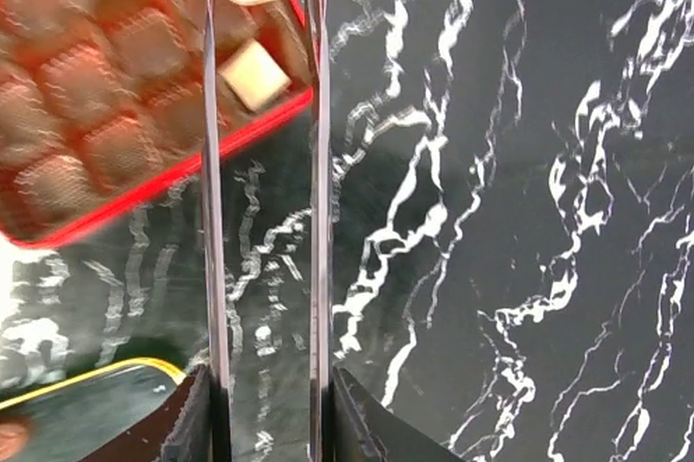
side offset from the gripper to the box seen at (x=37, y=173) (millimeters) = left 134
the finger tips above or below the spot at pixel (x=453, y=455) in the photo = above
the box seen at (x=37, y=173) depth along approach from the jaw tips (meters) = 0.174
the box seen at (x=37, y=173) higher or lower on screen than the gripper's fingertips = higher
